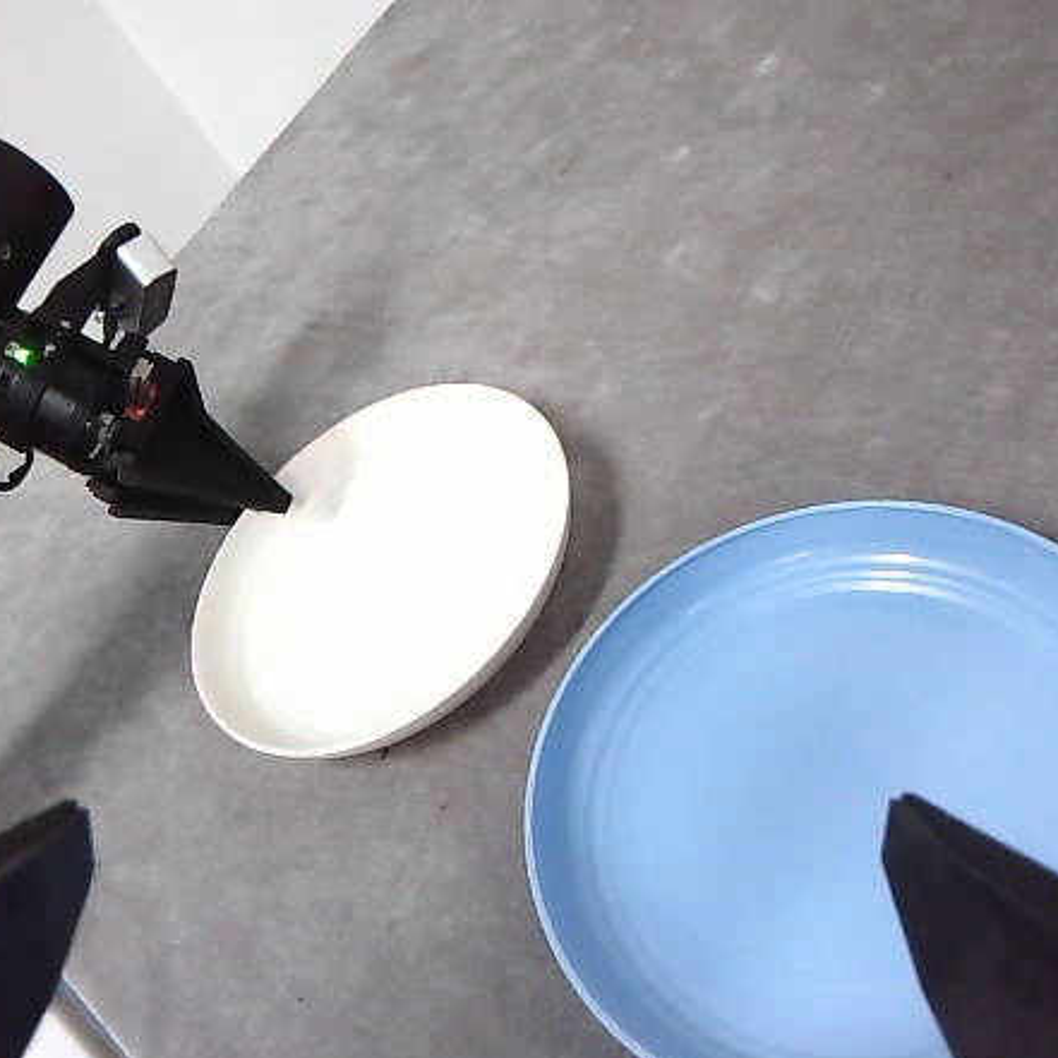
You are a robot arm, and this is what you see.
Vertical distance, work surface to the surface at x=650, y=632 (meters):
0.02
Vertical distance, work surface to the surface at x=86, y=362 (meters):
0.14
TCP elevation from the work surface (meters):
0.23
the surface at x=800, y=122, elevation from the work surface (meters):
0.00
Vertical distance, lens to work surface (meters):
0.33
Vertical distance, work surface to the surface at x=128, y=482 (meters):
0.09
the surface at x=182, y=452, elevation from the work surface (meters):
0.08
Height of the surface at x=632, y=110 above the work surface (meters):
0.00
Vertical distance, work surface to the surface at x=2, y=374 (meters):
0.16
